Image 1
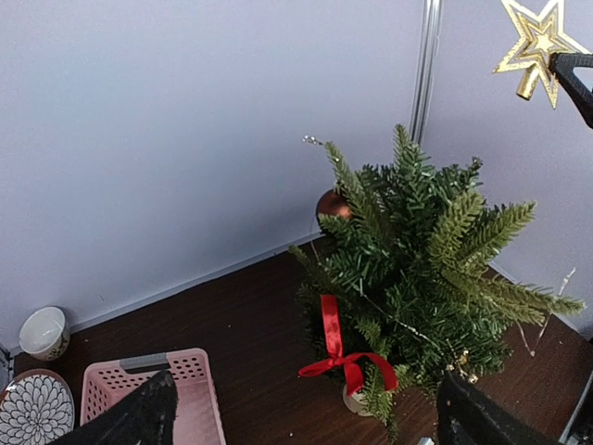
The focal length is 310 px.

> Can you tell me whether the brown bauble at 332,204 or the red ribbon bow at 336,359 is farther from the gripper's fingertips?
the brown bauble
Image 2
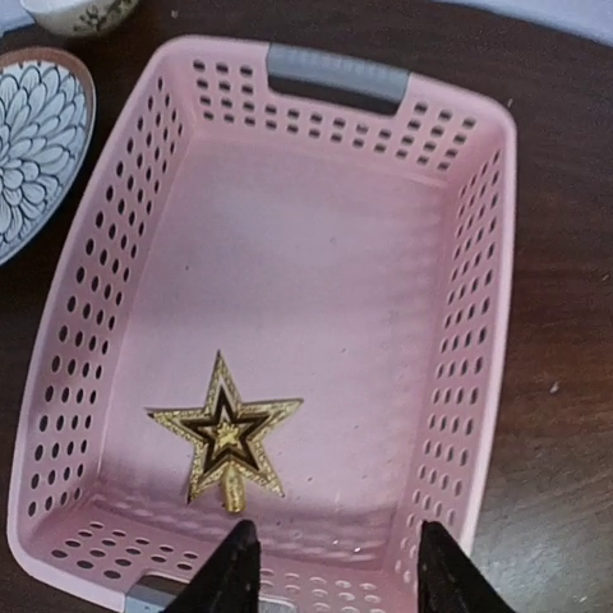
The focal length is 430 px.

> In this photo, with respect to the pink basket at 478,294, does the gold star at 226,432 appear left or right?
left
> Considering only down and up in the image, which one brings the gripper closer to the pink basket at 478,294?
up
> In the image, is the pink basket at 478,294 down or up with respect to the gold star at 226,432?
up
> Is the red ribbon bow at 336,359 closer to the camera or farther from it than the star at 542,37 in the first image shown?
farther
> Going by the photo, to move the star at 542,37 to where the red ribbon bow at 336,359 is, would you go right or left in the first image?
left
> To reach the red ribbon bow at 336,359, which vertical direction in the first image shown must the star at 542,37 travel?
down
